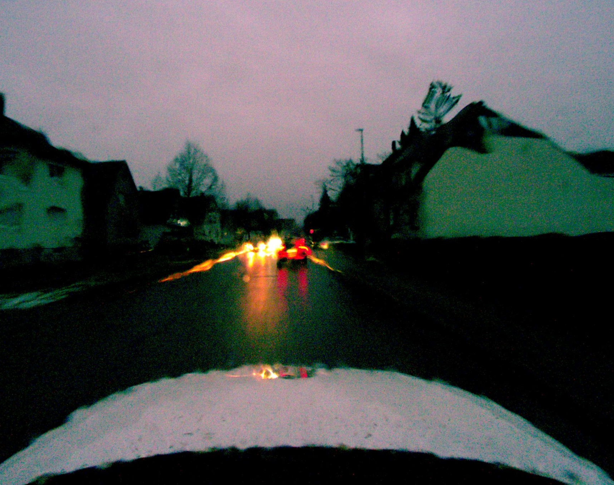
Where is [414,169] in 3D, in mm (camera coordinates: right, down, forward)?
(7189, -4877, 24165)

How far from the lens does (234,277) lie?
46.8ft

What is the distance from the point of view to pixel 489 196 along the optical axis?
73.0 feet

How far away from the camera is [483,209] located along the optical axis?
22.3m

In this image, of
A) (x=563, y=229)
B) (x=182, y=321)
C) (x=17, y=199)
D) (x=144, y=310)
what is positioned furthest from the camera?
(x=563, y=229)

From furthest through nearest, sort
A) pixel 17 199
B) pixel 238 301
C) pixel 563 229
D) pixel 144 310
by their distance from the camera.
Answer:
pixel 563 229 → pixel 17 199 → pixel 238 301 → pixel 144 310

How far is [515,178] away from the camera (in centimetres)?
2214

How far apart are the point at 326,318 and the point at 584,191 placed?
22570 millimetres

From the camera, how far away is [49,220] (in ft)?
69.5

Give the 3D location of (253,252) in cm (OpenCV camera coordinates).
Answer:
(-738, 141, 4636)

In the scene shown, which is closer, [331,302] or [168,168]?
[331,302]

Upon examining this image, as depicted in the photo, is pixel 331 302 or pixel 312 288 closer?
pixel 331 302

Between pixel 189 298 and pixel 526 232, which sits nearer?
pixel 189 298

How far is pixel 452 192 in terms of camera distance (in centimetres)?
2235

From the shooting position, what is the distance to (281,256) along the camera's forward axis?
66.0 ft

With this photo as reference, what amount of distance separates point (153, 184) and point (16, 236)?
12743mm

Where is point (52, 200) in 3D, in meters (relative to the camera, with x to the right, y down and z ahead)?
(-16.53, -2.66, 21.26)

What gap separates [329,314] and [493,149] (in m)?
20.0

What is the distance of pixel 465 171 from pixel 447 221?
3230 mm

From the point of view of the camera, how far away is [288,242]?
20154 mm

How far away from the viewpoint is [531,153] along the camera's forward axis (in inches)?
870

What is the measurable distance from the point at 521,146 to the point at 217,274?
64.8 ft

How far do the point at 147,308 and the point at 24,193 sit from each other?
1783cm
